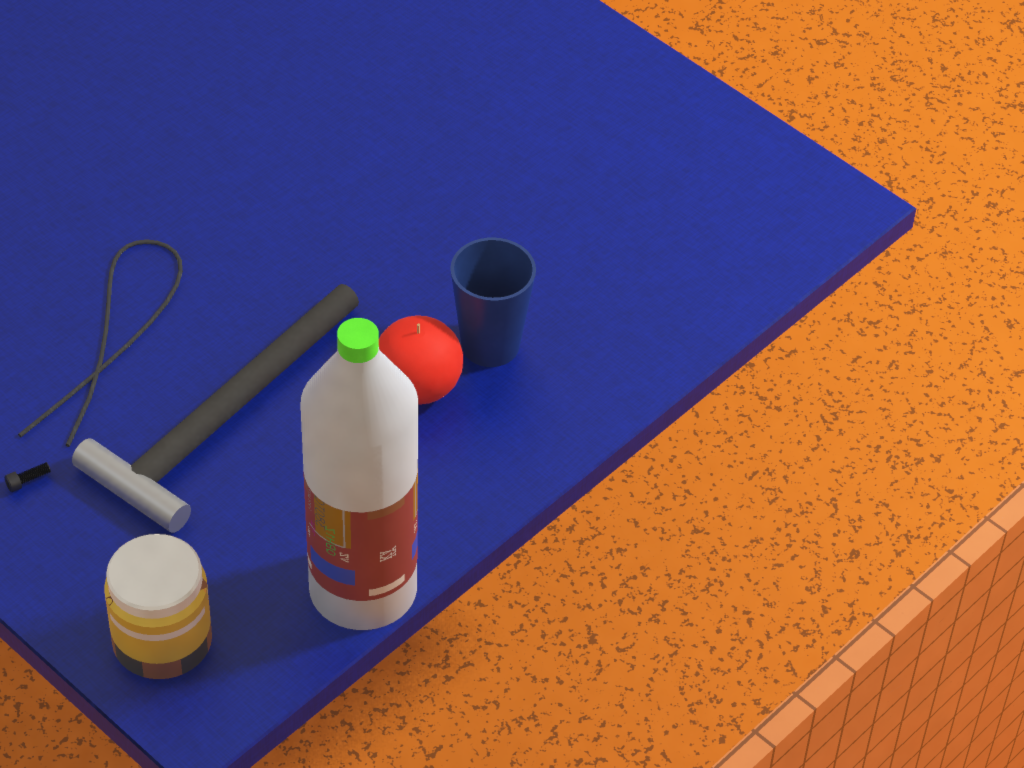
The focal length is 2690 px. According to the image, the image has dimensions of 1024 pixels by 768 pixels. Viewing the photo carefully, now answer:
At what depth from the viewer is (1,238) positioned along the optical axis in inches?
95.71

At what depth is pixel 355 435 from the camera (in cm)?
198.4

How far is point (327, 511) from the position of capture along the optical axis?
2058 mm

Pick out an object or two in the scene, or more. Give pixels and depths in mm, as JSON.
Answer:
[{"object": "bottle", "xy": [360, 483], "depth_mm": 2020}]

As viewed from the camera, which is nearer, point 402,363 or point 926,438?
point 402,363

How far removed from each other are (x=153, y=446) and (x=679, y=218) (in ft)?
1.784

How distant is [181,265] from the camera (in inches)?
94.94

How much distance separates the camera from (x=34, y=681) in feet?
9.501

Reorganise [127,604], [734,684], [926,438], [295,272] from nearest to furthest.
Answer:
[127,604] → [295,272] → [734,684] → [926,438]

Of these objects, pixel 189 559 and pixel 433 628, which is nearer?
pixel 189 559

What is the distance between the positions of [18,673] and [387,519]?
38.12 inches

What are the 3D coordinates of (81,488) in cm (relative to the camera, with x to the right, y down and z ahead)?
(-36.0, 8.7, 225.0)

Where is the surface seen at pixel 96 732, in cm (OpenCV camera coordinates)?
(-44.1, 37.0, 285.7)

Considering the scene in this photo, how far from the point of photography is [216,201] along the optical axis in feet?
8.100

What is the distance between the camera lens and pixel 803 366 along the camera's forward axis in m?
3.219

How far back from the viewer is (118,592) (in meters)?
2.064

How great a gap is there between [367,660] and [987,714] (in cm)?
51.2

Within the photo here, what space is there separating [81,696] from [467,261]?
19.80 inches
